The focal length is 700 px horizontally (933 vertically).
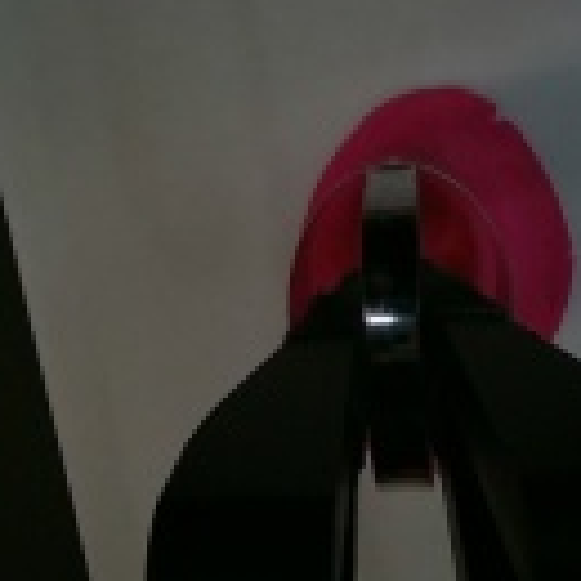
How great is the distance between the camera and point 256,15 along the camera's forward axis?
0.214 m

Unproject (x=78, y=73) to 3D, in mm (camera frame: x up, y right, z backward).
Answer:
(52, -67, -225)

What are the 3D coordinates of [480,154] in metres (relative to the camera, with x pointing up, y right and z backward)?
(0.030, 0.057, -0.203)

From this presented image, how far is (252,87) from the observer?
8.57 inches

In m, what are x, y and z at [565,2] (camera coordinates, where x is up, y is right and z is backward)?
(0.063, 0.080, -0.194)

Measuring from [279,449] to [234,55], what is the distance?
15.1 cm

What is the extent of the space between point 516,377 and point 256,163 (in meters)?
0.139

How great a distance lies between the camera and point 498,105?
0.202 meters

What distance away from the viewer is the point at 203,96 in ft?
0.725

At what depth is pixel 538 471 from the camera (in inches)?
2.96

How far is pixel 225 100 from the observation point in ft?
0.721

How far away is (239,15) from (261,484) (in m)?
0.160

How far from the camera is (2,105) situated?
9.08 inches

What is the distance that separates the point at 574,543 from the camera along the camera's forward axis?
7.0 centimetres

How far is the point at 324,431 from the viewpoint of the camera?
0.286 feet
